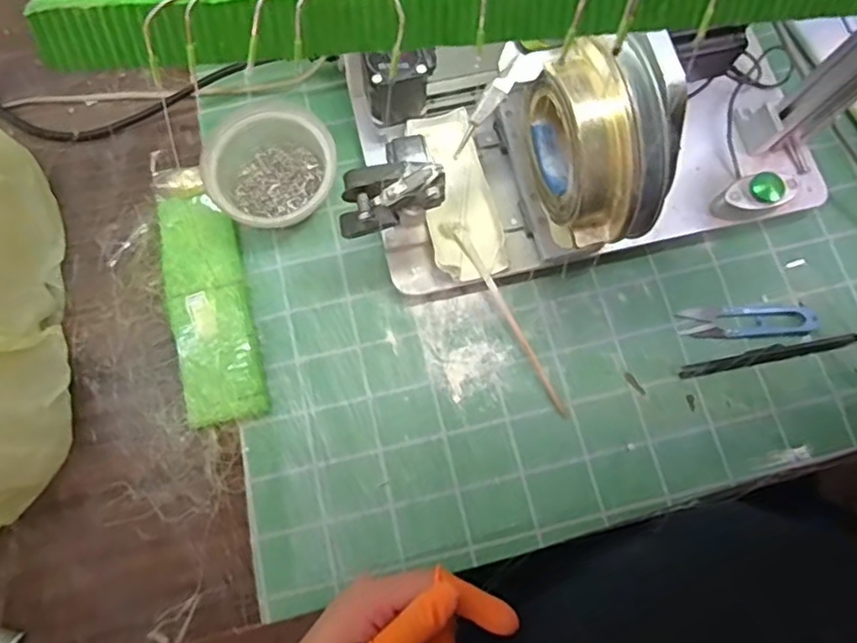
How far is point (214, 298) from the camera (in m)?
0.47
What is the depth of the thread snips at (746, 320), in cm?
47.6
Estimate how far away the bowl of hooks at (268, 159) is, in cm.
49.4
